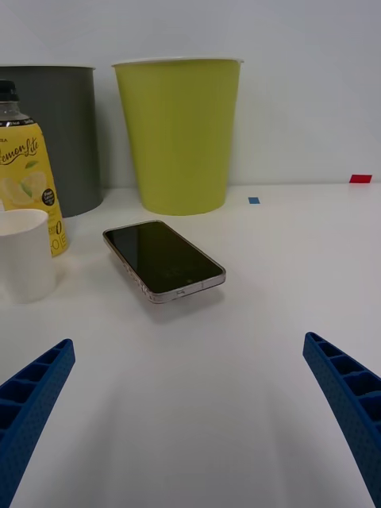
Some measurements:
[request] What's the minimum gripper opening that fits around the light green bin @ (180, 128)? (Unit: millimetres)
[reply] 165mm
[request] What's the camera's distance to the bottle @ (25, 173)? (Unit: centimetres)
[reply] 35.1cm
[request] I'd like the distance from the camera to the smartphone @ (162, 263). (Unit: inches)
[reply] 12.2in
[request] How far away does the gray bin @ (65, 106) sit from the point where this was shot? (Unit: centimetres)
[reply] 46.5cm
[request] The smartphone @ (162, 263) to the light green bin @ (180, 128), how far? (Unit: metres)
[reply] 0.244m
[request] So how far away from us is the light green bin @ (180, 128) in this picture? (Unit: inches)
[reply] 18.0in
